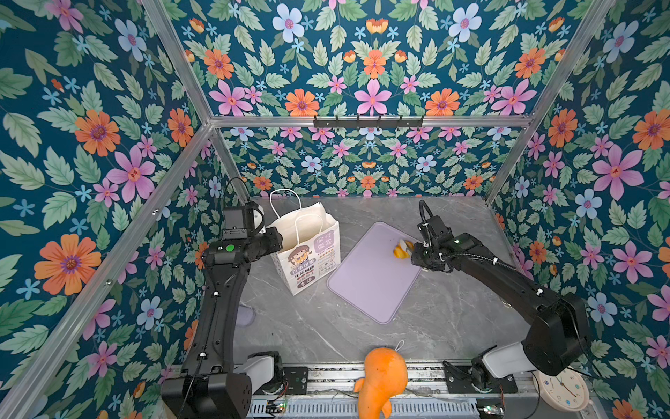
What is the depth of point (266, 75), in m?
0.83
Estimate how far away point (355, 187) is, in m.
1.23
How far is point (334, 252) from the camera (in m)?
0.90
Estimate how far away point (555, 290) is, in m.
0.89
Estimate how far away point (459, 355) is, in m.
0.81
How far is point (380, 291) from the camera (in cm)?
92.7
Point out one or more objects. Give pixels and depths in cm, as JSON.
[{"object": "white printed paper bag", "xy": [311, 249], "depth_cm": 81.3}, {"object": "black hook rail", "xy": [337, 123], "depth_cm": 93.6}, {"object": "lilac plastic tray", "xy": [378, 282], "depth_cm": 95.0}, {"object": "lilac oval pad", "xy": [246, 315], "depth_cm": 85.9}]
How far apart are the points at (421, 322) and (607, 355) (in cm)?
50.1
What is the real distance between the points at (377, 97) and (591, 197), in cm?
72.3
